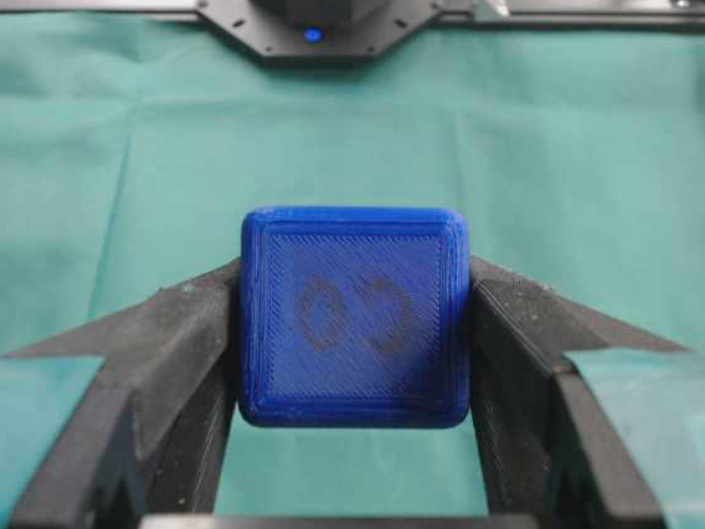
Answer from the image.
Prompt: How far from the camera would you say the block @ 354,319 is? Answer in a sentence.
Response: Seen from the camera, the block @ 354,319 lies at a depth of 160 millimetres.

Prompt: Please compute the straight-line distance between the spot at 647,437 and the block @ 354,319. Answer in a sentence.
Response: The 3D distance between the spot at 647,437 and the block @ 354,319 comes to 78 millimetres.

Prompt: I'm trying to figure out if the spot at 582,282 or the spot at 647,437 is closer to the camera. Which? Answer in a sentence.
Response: Checking the spot at 582,282 against the spot at 647,437, the one with less depth is the spot at 647,437.

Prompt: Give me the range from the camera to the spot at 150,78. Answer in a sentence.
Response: Measured from the camera, the spot at 150,78 is 600 millimetres away.

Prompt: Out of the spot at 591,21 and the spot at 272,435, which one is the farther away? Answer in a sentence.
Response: Checking the spot at 591,21 against the spot at 272,435, the farther from the camera turns out to be the spot at 591,21.

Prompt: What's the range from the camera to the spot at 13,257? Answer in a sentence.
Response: By my estimate, the spot at 13,257 is 502 millimetres from the camera.

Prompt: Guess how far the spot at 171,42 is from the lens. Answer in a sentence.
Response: The spot at 171,42 has a depth from the camera of 621 millimetres.

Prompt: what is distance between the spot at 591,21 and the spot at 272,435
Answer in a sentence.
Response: In the real scene, the spot at 591,21 and the spot at 272,435 are separated by 427 millimetres, point to point.

